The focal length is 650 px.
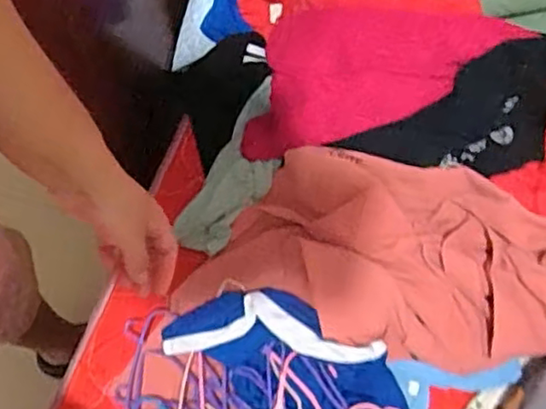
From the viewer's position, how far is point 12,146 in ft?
1.52

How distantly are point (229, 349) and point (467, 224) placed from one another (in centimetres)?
31.7

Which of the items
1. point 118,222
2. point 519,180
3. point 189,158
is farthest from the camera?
point 189,158

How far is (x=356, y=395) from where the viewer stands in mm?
762

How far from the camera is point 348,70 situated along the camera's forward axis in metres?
0.78

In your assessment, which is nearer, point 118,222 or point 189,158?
point 118,222

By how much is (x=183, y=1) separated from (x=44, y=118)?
643 mm

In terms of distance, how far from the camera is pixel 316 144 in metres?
0.80

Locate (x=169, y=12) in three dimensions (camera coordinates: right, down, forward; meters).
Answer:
(-0.165, -0.305, 1.033)

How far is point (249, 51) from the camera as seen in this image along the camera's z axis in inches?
36.32

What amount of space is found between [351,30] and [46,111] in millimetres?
426

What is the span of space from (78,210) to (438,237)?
40.9 cm

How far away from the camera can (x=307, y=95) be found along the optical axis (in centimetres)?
80.5

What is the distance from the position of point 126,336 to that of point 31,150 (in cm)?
42.2

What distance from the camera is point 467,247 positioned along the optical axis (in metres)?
0.74

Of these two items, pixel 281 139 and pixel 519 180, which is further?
pixel 281 139

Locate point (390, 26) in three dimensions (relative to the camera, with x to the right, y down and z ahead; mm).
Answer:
(133, -202, 736)

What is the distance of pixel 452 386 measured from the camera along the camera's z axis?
772 mm

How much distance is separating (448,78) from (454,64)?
17 millimetres

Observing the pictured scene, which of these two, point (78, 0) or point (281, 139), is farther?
point (78, 0)

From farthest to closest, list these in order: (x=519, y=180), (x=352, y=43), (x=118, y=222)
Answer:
1. (x=352, y=43)
2. (x=519, y=180)
3. (x=118, y=222)

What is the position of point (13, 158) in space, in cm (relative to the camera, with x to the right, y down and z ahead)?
(-18.9, -3.4, 47.4)

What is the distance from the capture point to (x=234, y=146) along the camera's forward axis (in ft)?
2.88
